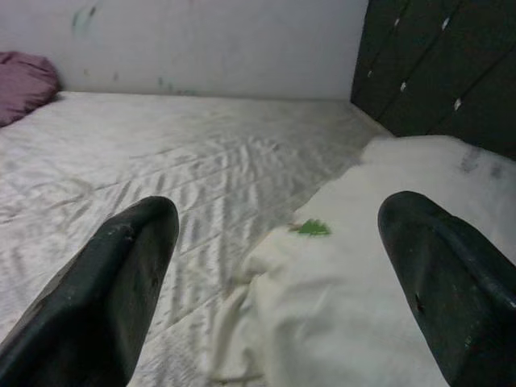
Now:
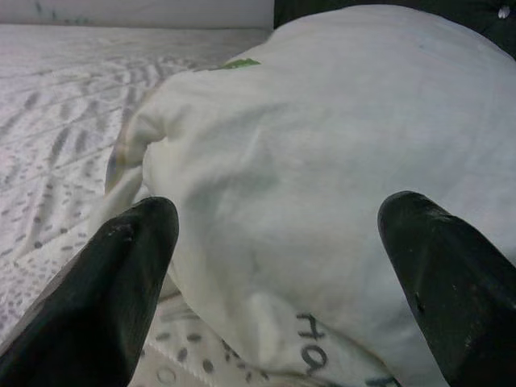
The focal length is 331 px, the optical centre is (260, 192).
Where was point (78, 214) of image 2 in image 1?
[198, 297]
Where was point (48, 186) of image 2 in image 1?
[178, 270]
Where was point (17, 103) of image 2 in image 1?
[151, 186]
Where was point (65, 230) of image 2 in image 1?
[191, 310]
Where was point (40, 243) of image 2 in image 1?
[178, 319]
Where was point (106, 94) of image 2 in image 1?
[211, 180]
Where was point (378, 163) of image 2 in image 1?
[394, 332]
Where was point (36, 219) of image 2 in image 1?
[174, 299]
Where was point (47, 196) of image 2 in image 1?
[179, 279]
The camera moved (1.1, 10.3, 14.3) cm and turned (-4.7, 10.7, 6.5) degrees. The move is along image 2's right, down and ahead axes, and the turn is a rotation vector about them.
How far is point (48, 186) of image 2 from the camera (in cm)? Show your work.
Same point in image 1: (178, 270)
Lens distortion: small
With the camera's turn undone = (178, 270) rotated by (4.7, -10.7, -6.5) degrees = (119, 259)
Shift in y = 259 - 186 = 73 px
Pixels from centre = 259 - 192 = 67 px
Depth = (focal length * move down - pixels from centre * move ahead) / shift = (331 * 10.3 - 67 * 14.3) / 73 = (3409.3 - 958.1) / 73 = 2451.2 / 73 = 33.6 cm
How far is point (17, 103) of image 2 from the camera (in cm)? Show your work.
Same point in image 1: (151, 186)
Lens distortion: small
With the camera's turn undone = (151, 186) rotated by (4.7, -10.7, -6.5) degrees = (75, 174)
Shift in y = 174 - 103 = 71 px
Pixels from centre = 174 - 192 = -18 px
Depth = (focal length * move down - pixels from centre * move ahead) / shift = (331 * 10.3 - (-18) * 14.3) / 71 = (3409.3 - (-257.4)) / 71 = 3666.7 / 71 = 51.6 cm
